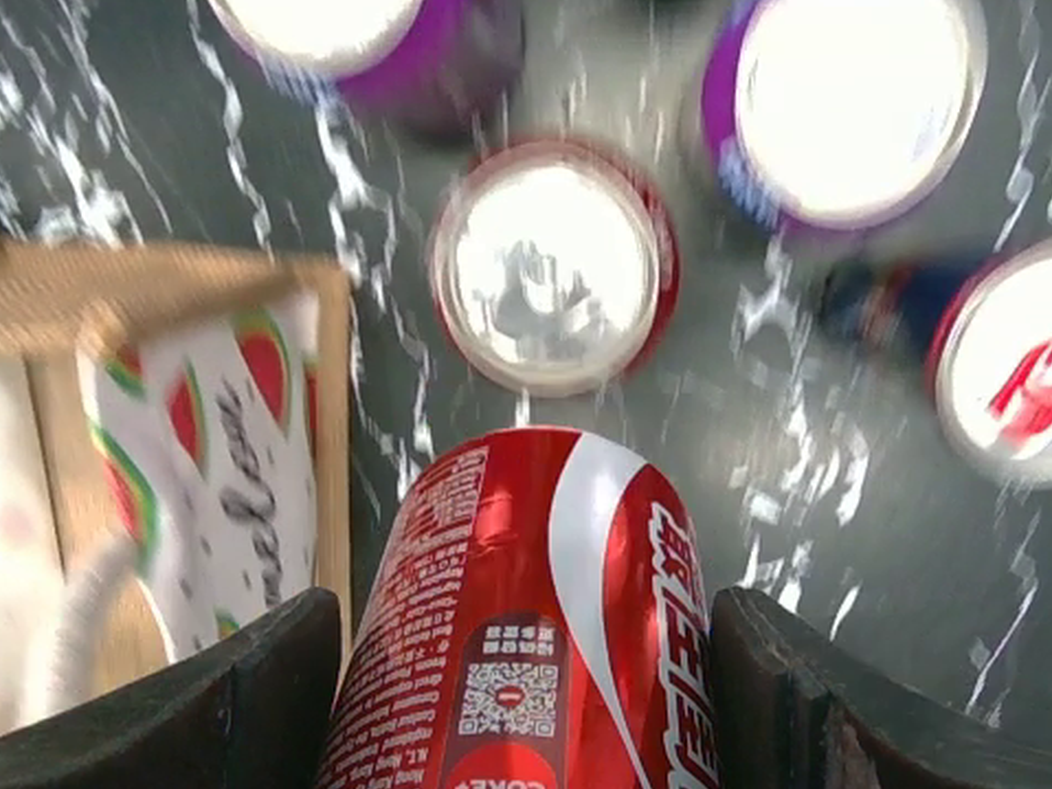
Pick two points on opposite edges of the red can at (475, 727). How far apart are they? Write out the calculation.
Physical span ≈ 5.1 cm
Edges: (332, 727), (712, 727)
Span in the image = 712 - 332 = 380 px
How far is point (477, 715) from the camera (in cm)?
10.1
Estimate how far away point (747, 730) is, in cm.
11.9
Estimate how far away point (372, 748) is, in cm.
10.2
